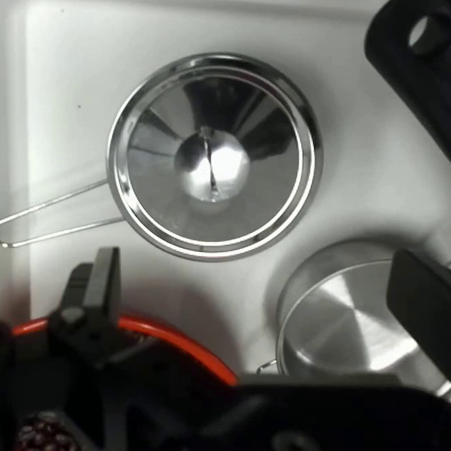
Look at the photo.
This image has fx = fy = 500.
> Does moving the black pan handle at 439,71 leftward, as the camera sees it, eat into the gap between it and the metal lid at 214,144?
Yes
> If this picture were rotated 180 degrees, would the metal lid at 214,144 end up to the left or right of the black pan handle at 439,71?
Right
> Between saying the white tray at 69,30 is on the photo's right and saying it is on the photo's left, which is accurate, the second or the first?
The second
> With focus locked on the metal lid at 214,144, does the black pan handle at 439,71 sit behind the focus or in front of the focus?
In front of the focus
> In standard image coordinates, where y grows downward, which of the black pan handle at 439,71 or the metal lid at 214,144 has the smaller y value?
The black pan handle
